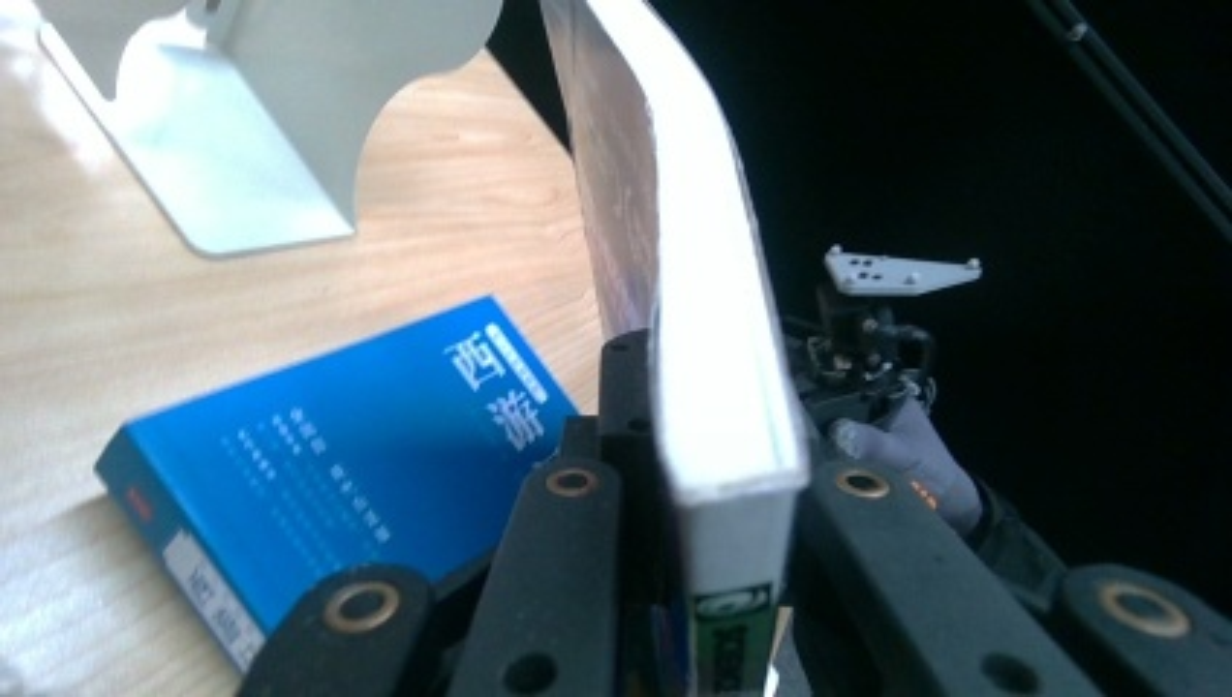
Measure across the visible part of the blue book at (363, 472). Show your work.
Real span: about 17.5 cm
Edge pixels: (157, 557), (563, 392)
Apparent span = sqrt((563 - 157)^2 + (557 - 392)^2) = 438 px
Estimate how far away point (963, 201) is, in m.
1.079
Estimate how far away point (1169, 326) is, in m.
1.044
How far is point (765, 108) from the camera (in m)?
1.138
